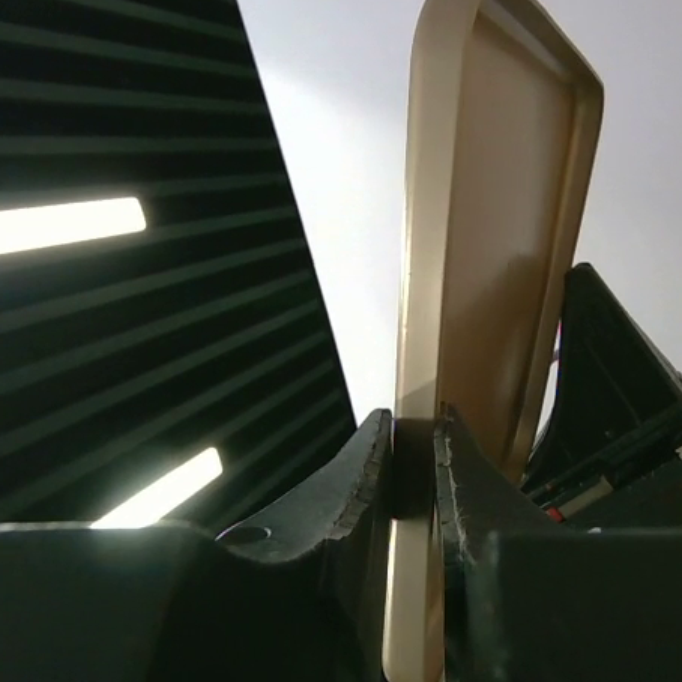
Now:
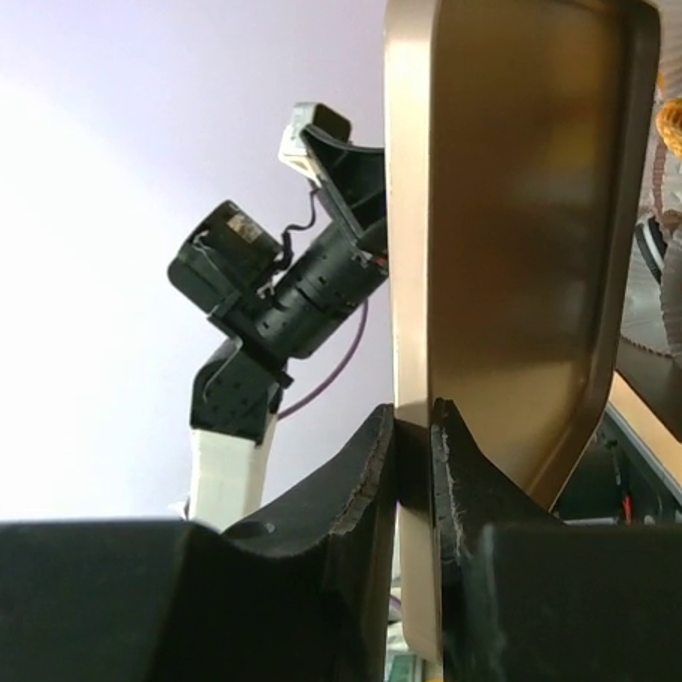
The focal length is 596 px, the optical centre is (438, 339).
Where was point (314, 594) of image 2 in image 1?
on the gripper
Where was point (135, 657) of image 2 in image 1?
on the gripper
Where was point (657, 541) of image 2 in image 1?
on the gripper
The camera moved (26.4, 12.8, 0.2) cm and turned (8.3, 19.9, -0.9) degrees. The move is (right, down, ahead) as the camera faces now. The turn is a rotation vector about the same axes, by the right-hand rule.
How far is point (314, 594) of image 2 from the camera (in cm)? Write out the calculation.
In image 1: it moves with the camera, so can't triangulate
Depth by eye: about 5.4 cm
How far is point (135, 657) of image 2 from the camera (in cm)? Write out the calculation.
In image 1: it moves with the camera, so can't triangulate
Depth by eye: about 3.0 cm
